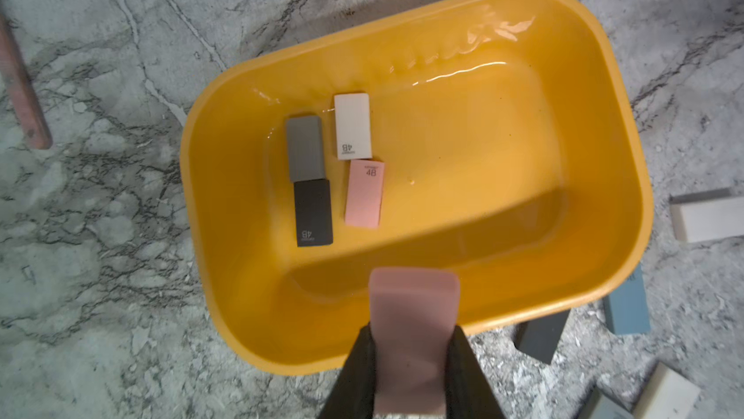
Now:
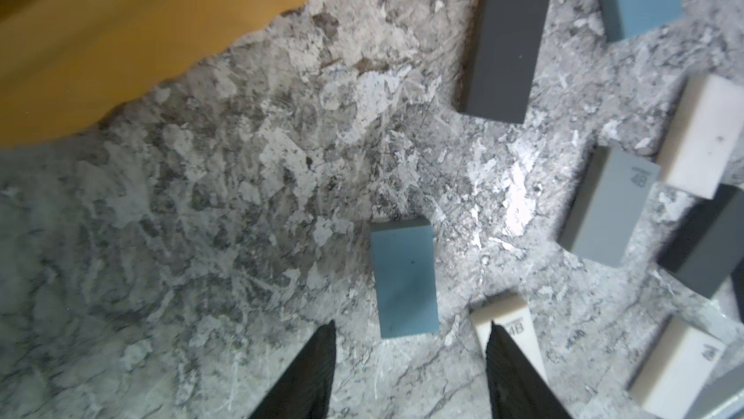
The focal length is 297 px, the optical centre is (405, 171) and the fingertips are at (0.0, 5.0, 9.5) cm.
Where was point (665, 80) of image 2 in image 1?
[643, 358]
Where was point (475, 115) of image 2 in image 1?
[521, 351]
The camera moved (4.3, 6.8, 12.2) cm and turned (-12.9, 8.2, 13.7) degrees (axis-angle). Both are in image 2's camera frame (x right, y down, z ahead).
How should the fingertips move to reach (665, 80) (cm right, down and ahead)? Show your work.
In image 1: (643, 358)
Lens distortion: small, but non-square pixels can throw off triangulation
Depth: about 12.5 cm
Right of the camera: about 10.9 cm
Down from the camera: about -3.6 cm
From the fingertips = (right, down, depth) - fingertips = (10.9, -3.6, 12.5) - (0.0, 5.0, 9.5) = (10.9, -8.6, 3.0) cm
Is that point where the fingertips would close? no
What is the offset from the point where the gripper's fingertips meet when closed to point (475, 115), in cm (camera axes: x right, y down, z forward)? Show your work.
In image 1: (521, 351)
Lens distortion: small, but non-square pixels can throw off triangulation
Depth: about 11.1 cm
Right of the camera = (x - centre x) * depth / focal length = (475 - 405) * 11.1 / 297 = 2.6 cm
Down from the camera = (y - centre y) * depth / focal length = (115 - 171) * 11.1 / 297 = -2.1 cm
From the fingertips = (right, down, depth) - fingertips = (2.6, -2.1, 11.1) - (0.0, 5.0, 9.5) = (2.6, -7.1, 1.6) cm
Is that point where the fingertips would close? no
